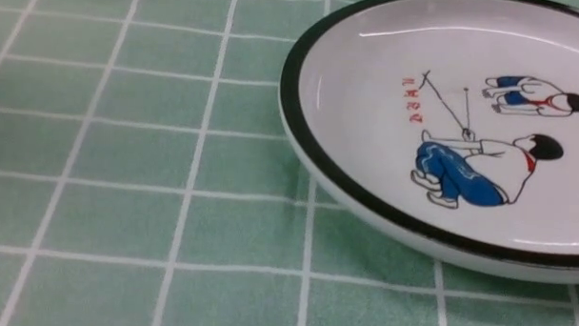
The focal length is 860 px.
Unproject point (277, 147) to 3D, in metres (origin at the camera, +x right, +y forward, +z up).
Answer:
(-0.005, 0.360, 0.006)

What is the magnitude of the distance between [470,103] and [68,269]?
186 millimetres

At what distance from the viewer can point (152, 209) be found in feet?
1.070

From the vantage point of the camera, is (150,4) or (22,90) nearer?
(22,90)

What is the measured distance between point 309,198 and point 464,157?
0.067m

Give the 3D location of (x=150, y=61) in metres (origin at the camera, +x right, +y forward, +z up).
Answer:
(-0.063, 0.403, 0.046)

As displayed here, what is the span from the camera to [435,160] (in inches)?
13.70

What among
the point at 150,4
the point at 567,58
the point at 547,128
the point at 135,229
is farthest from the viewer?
the point at 150,4

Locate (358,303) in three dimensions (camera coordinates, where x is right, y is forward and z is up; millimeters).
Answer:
(24, 294, -48)

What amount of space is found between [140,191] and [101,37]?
0.113 metres

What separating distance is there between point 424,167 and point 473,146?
0.087ft

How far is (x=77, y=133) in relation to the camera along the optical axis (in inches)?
14.14

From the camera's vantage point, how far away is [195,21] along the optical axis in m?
0.433

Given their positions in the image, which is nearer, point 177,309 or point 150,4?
point 177,309

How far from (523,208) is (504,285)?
0.037m

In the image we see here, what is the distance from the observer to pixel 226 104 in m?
0.381

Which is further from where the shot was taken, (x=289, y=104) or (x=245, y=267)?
(x=289, y=104)

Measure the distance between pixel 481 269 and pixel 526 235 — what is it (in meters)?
0.035

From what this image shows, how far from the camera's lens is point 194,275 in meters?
0.301

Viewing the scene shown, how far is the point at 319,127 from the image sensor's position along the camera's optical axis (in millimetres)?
342

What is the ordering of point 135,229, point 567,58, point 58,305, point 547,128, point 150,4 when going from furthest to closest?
point 150,4, point 567,58, point 547,128, point 135,229, point 58,305

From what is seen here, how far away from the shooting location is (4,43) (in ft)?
1.335

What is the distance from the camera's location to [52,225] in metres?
0.317
